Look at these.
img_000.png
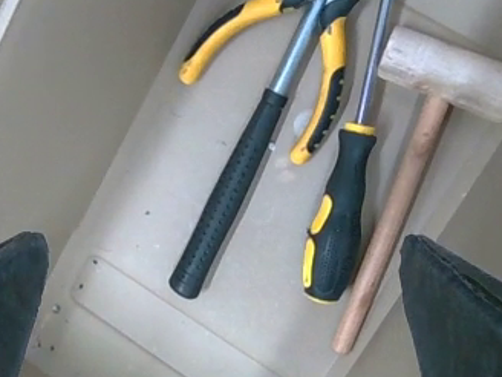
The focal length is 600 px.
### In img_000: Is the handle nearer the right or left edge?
right

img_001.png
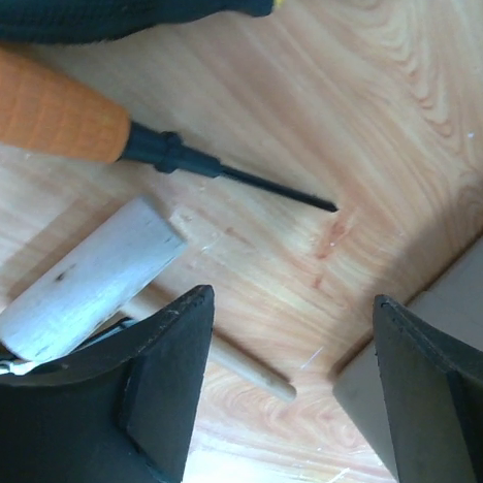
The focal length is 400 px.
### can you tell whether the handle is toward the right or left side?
left

